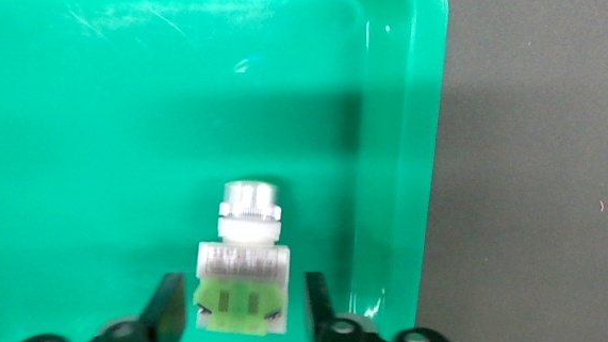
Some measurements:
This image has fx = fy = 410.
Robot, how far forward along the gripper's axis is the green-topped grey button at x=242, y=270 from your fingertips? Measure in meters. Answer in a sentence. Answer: Moving straight along its axis, the tool tip reaches the level of the green-topped grey button at x=242, y=270 after 0.016 m.
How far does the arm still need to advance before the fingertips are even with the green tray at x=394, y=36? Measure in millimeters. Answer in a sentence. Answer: In the pointing direction, the distance still to close between the jaws and the green tray at x=394, y=36 is 7 mm.
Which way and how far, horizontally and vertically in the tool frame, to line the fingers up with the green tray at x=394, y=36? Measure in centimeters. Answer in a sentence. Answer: Aligning the claw with the green tray at x=394, y=36 in the gripper's frame takes 5.9 cm to the right and 10.9 cm up.
